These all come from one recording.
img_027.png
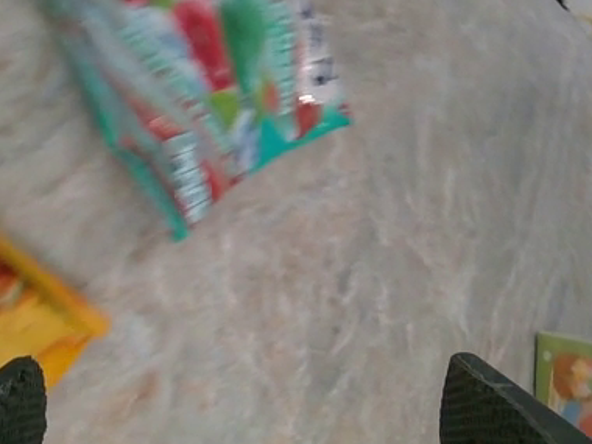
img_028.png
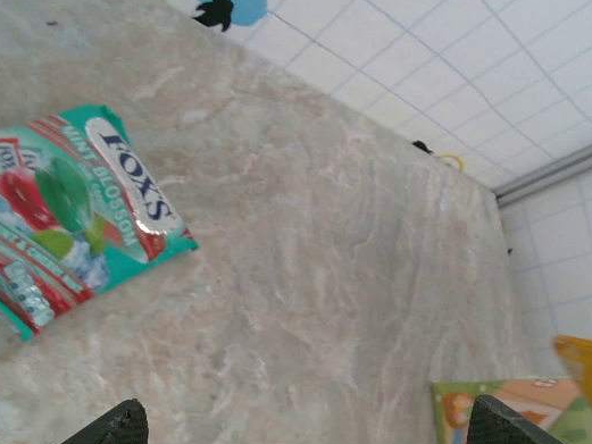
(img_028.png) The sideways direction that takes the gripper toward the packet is left.
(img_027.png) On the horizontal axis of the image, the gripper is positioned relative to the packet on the right.
